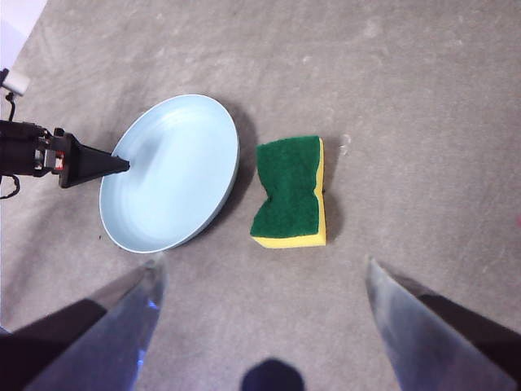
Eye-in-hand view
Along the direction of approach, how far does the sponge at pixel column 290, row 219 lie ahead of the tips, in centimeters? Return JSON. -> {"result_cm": 17.8}
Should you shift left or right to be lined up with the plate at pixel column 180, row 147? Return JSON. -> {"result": "left"}
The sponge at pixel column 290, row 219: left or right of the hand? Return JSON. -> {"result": "right"}
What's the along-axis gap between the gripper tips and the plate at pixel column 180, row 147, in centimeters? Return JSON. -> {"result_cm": 33.5}
